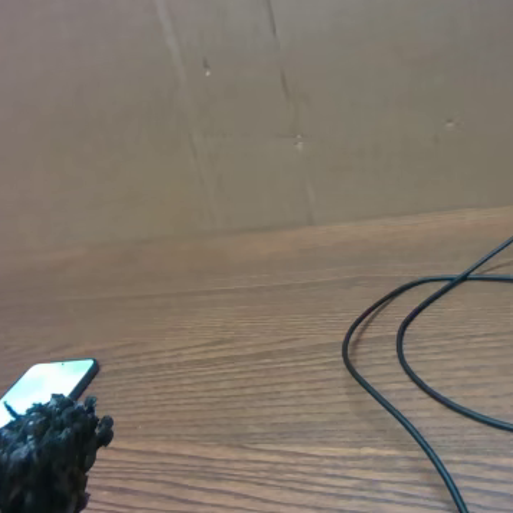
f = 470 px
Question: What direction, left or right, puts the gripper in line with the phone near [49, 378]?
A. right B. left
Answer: B

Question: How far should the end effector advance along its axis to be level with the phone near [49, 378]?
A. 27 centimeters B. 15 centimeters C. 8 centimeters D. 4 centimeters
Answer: A

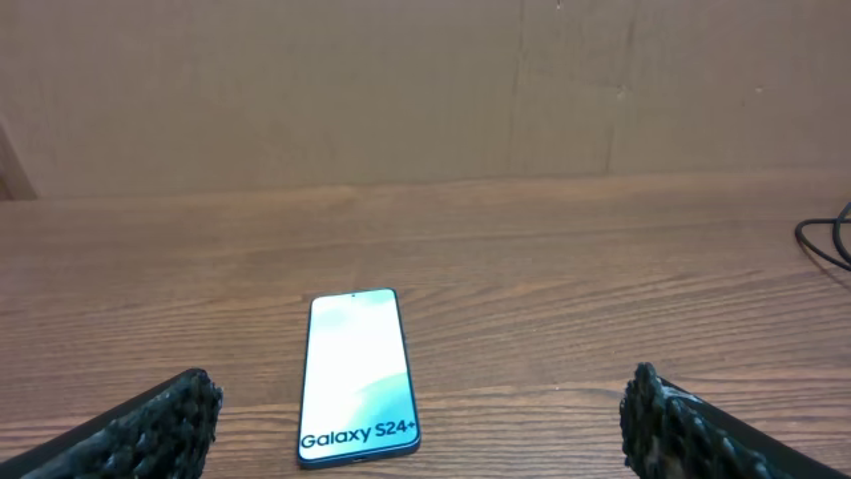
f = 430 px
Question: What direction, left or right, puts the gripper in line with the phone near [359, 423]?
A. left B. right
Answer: A

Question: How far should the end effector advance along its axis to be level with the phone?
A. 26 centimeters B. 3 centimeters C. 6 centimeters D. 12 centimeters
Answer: D

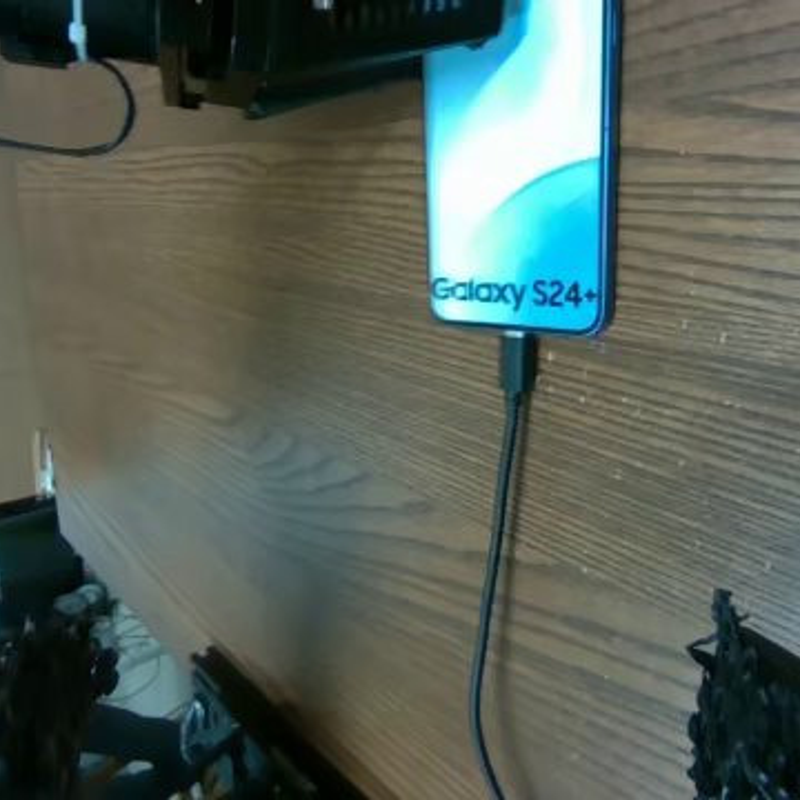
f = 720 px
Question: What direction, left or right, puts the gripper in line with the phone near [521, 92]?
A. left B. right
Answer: B

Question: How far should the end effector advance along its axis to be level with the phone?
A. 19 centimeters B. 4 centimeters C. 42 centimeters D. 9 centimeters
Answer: A

